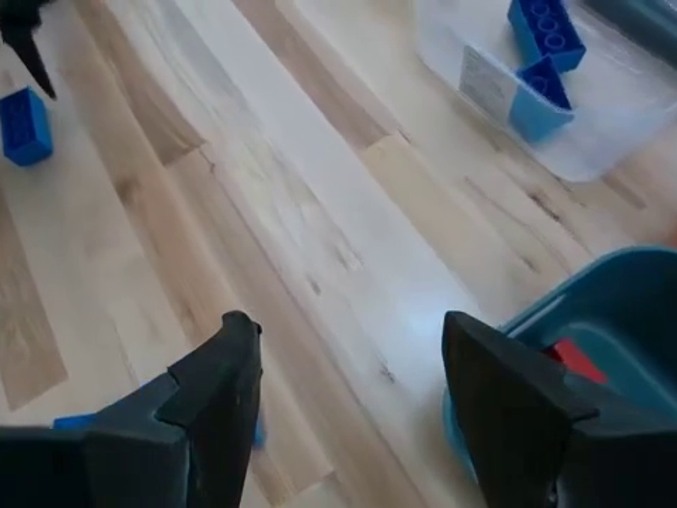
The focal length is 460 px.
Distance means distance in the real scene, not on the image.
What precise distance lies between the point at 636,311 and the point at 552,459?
23.8 centimetres

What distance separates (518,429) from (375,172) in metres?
0.284

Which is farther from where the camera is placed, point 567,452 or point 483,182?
point 483,182

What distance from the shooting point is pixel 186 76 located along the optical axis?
0.401 m

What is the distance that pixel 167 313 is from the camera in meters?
0.319

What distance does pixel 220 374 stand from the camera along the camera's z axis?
0.074 meters

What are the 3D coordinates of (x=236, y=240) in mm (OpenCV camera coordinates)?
(-76, -10, 336)

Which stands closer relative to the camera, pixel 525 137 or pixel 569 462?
pixel 569 462

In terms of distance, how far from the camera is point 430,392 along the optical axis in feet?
0.932

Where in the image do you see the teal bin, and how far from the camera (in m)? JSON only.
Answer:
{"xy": [636, 304], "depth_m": 0.260}

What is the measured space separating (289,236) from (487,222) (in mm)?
137

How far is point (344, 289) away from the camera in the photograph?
0.314m

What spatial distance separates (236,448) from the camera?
0.085 m

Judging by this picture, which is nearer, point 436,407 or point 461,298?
point 436,407

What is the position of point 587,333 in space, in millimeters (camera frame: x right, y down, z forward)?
(148, 48, 284)

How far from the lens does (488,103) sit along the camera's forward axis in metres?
0.338

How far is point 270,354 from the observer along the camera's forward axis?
302 mm

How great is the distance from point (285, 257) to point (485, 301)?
137 mm
